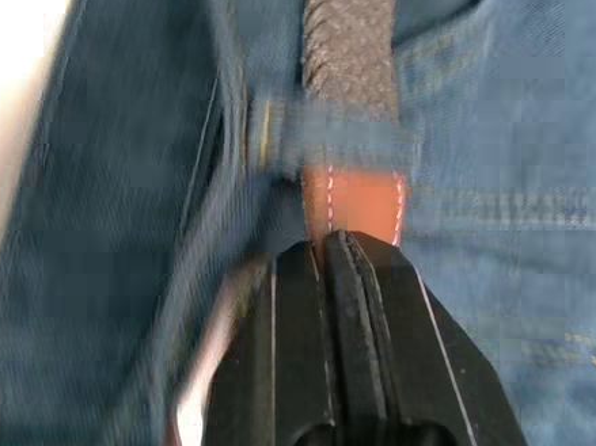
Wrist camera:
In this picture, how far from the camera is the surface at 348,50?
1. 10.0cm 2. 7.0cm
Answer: 1. 10.0cm
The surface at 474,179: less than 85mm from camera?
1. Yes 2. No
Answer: 2. No
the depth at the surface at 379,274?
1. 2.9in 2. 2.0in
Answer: 1. 2.9in
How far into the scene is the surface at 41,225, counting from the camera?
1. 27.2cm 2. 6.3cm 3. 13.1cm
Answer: 3. 13.1cm
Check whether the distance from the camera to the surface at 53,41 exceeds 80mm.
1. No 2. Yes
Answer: 2. Yes
